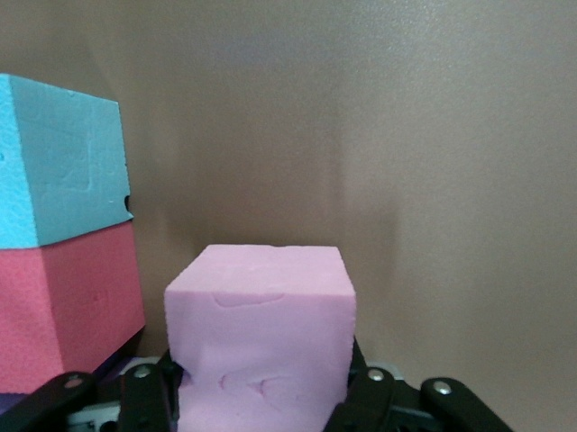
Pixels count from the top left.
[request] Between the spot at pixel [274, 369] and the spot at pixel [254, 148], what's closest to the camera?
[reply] the spot at pixel [274, 369]
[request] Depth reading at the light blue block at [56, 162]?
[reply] approx. 0.13 m
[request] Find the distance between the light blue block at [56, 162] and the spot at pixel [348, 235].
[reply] approx. 0.13 m
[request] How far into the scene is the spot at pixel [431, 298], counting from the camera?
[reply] approx. 0.17 m
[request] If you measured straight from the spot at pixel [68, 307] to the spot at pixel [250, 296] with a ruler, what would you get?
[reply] approx. 0.08 m
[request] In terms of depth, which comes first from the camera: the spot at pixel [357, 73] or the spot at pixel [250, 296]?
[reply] the spot at pixel [250, 296]
